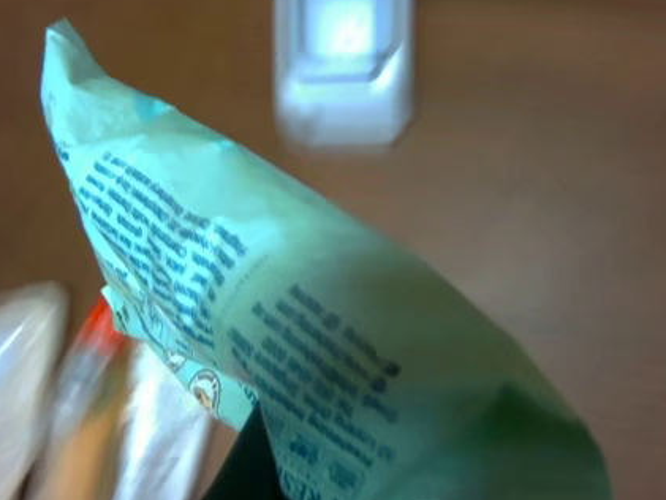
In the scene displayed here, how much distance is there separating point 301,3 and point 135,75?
20.4 cm

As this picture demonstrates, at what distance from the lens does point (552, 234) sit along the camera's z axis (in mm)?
386

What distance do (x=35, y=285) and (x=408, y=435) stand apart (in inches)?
18.74

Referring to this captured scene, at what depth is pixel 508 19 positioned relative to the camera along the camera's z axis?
1.410ft

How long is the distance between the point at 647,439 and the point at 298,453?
365 millimetres

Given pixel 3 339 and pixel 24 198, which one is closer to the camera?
pixel 3 339

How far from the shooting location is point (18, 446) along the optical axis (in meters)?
0.404

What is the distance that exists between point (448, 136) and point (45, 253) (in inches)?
14.57

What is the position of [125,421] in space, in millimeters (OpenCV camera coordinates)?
(-147, 122, 363)

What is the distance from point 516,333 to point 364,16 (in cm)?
25.3

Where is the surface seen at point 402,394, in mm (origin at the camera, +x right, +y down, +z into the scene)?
(8, 18, 63)

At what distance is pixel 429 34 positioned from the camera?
440 mm

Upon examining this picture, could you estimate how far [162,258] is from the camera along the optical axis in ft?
0.251

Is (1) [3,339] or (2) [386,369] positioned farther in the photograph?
(1) [3,339]

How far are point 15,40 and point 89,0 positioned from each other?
0.298 ft

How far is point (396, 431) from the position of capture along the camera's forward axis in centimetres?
6.4

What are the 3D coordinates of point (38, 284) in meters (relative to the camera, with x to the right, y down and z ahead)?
(-0.263, 0.030, 0.452)

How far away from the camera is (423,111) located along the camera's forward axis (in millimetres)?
425

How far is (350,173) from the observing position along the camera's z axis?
424 millimetres

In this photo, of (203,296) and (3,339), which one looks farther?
(3,339)

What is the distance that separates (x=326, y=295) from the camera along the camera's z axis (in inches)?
2.57

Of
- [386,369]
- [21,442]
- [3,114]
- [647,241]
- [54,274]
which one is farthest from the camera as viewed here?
[3,114]

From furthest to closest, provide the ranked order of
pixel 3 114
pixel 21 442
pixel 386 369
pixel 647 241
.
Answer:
pixel 3 114 > pixel 21 442 > pixel 647 241 > pixel 386 369
